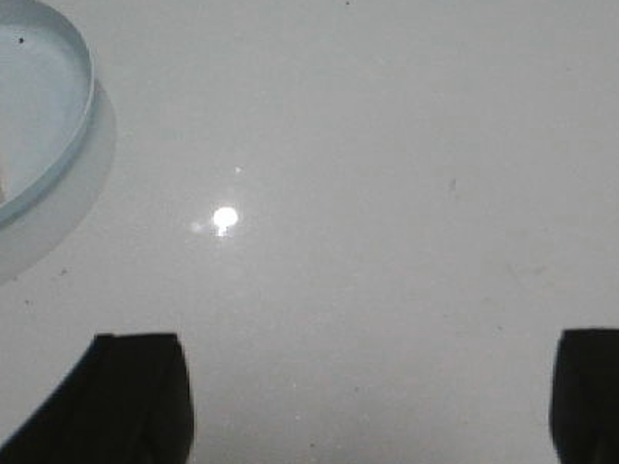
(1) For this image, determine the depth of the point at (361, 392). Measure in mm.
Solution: 339 millimeters
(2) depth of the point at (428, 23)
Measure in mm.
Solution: 450 millimeters
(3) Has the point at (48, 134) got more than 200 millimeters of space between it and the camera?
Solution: yes
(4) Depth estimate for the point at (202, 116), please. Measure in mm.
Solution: 428 millimeters
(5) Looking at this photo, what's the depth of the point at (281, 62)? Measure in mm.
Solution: 445 millimeters
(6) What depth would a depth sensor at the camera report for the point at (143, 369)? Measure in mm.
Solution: 100 millimeters
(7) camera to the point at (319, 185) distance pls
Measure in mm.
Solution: 397 millimeters
